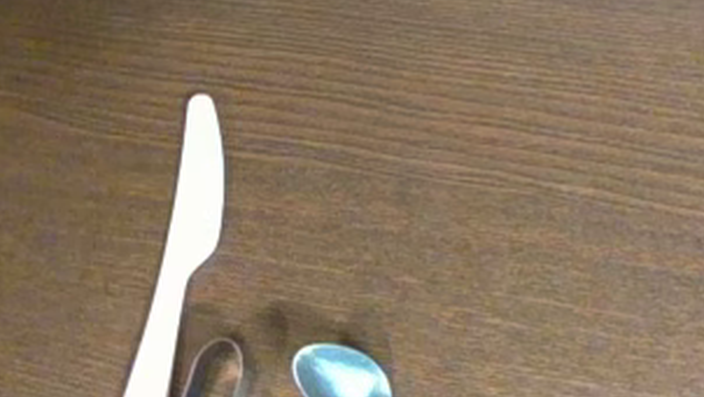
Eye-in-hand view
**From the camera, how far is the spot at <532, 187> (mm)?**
325 millimetres.

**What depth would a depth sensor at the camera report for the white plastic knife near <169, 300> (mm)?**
331 millimetres.

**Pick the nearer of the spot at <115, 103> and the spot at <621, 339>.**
The spot at <621, 339>.

